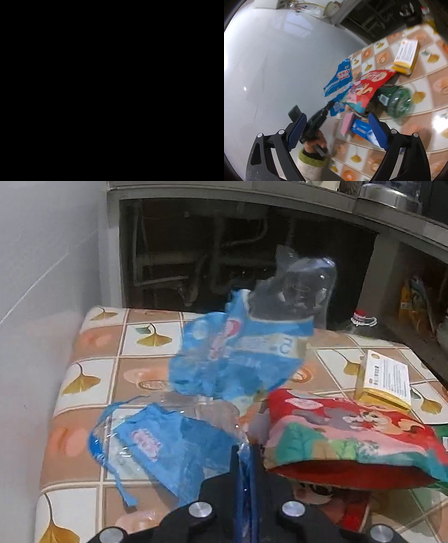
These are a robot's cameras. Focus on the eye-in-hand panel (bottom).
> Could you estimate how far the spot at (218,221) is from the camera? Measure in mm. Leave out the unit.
1157
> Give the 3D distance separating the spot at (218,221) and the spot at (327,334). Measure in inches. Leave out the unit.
36.2
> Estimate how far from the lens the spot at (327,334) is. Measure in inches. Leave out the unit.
19.0
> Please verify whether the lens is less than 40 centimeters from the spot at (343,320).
no
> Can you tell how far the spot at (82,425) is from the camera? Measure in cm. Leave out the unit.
26.2
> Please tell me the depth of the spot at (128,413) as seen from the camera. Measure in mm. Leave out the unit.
284
